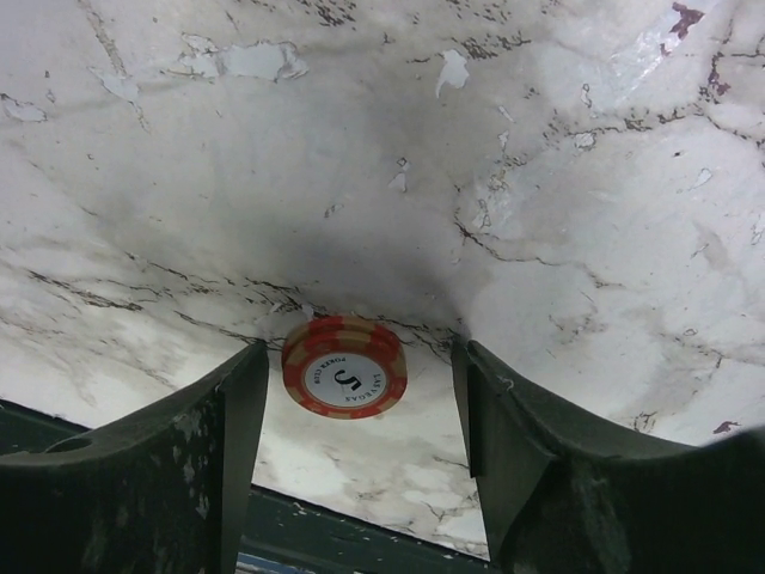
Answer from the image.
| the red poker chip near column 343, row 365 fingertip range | 1 centimeter |
